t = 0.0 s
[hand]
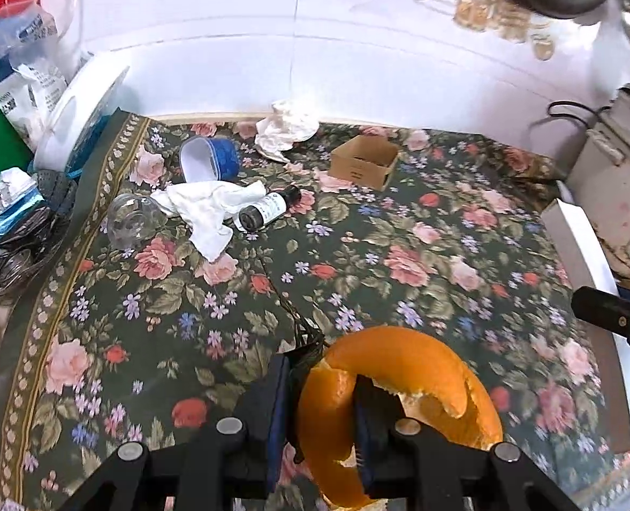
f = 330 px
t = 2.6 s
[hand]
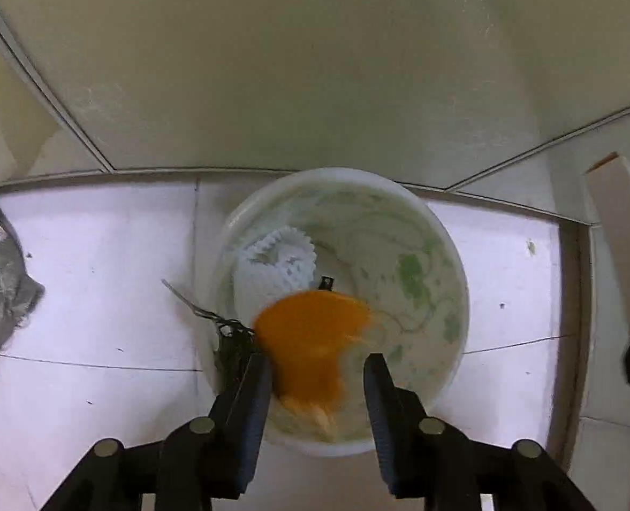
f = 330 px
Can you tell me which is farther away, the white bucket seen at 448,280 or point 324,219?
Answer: point 324,219
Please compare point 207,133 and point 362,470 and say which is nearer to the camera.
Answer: point 207,133
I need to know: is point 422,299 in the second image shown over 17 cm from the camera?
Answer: yes
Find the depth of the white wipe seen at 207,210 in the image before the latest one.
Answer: 33.4 cm
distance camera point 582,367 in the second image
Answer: 43.0 cm
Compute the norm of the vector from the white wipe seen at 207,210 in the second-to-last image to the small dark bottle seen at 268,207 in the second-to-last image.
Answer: 6.5 cm
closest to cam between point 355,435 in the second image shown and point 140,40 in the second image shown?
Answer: point 140,40 in the second image shown
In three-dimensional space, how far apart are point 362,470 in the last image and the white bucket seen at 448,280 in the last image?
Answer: 27.2 cm
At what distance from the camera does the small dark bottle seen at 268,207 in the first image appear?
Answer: 33.6 cm
